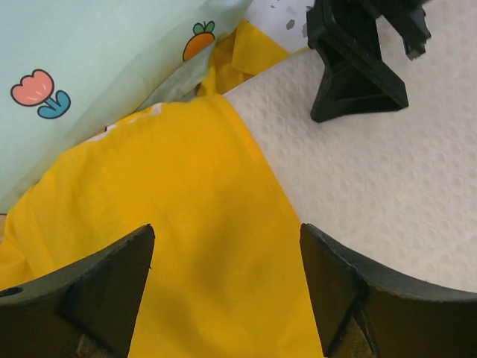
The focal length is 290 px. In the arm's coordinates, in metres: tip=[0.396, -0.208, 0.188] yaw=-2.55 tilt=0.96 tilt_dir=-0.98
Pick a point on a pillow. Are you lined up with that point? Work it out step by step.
Pillow: pixel (82, 65)
Spot straight below the gripper: (232, 225)
Gap right in the picture ≈ -0.118 m
Gap up in the picture ≈ 0.125 m
Picture right, in the arm's axes = (cos(yaw), sin(yaw)) = (cos(-2.55), sin(-2.55)) = (-0.830, -0.558)
Picture up, in the arm's axes = (-sin(yaw), cos(yaw)) = (0.558, -0.830)
Move = gap right × picture right + gap up × picture up = -0.118 × (-0.830, -0.558) + 0.125 × (0.558, -0.830) = (0.168, -0.038) m
New position = tip + move = (0.396, -0.208) + (0.168, -0.038) = (0.564, -0.246) m
Distance to move = √(0.168² + (-0.038)²) = 0.172 m
Lined up (within 0.02 m)? 0.172 ≥ 0.02, so no
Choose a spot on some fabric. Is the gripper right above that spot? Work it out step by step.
Fabric: pixel (181, 168)
Spot straight below the gripper: (232, 225)
Gap right in the picture ≈ -0.041 m
Gap up in the picture ≈ 0.045 m
Picture right, in the arm's axes = (cos(yaw), sin(yaw)) = (cos(-2.55), sin(-2.55)) = (-0.830, -0.558)
Picture up, in the arm's axes = (-sin(yaw), cos(yaw)) = (0.558, -0.830)
Move = gap right × picture right + gap up × picture up = -0.041 × (-0.830, -0.558) + 0.045 × (0.558, -0.830) = (0.059, -0.014) m
New position = tip + move = (0.396, -0.208) + (0.059, -0.014) = (0.455, -0.222) m
Distance to move = √(0.059² + (-0.014)²) = 0.061 m
Lined up (within 0.02 m)? 0.061 ≥ 0.02, so no
